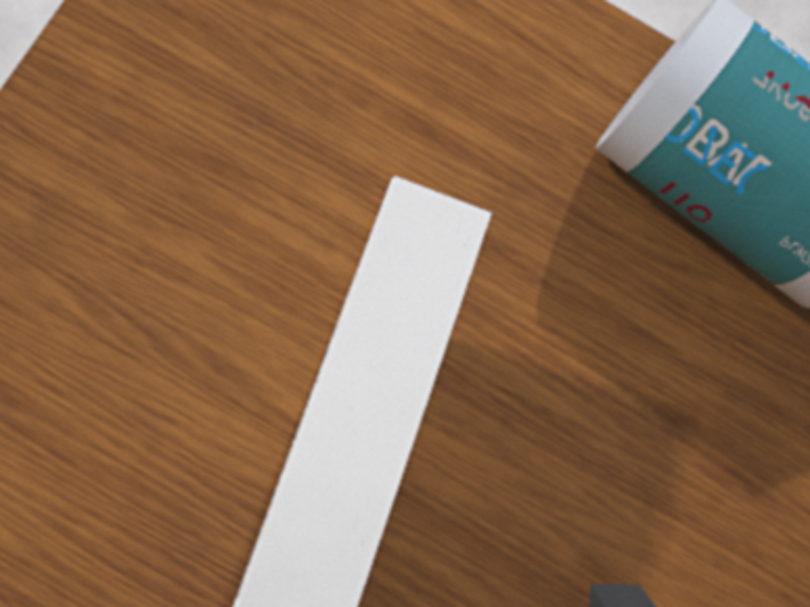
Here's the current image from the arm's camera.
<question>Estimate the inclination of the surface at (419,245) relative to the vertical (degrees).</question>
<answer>90°</answer>
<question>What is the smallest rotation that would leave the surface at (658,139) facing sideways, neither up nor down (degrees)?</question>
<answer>25°</answer>
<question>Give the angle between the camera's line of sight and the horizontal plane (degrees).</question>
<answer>75°</answer>
